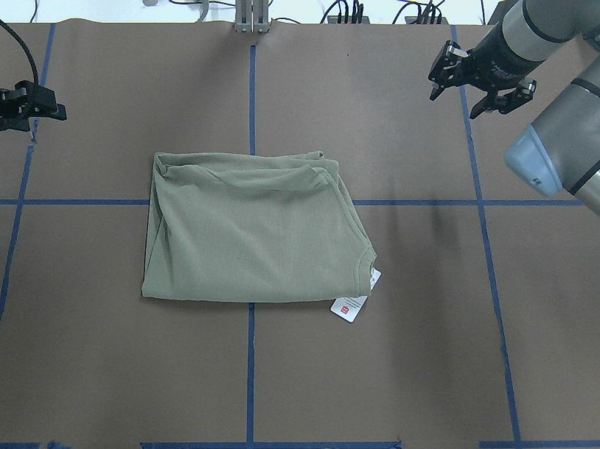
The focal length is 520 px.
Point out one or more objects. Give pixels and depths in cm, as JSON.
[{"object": "aluminium frame post", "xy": [251, 16], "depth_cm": 99.1}]
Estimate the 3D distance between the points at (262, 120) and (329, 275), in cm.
34.1
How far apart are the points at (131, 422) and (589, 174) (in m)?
0.671
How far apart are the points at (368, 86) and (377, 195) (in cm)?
23.4
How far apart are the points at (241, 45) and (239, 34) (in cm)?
2.3
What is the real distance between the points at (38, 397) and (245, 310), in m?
0.340
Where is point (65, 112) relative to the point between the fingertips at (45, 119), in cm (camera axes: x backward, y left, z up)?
2.7, -3.9, 0.2
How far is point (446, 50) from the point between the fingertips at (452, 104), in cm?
12.0
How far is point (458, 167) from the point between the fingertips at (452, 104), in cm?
16.2
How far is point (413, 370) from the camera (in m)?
0.797
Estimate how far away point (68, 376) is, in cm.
79.0
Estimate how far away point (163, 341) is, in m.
0.813
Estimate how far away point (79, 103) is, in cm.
97.0
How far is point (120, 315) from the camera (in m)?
0.825
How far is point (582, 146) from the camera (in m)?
0.540
